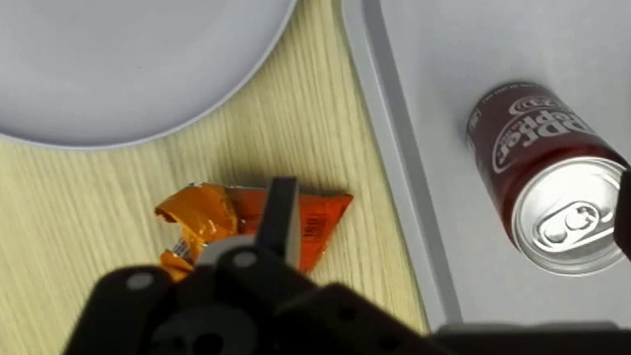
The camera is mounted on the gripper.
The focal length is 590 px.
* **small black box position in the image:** no small black box in this image
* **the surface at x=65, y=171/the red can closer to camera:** the red can
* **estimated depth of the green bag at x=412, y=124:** not found
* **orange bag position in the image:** x=317, y=223
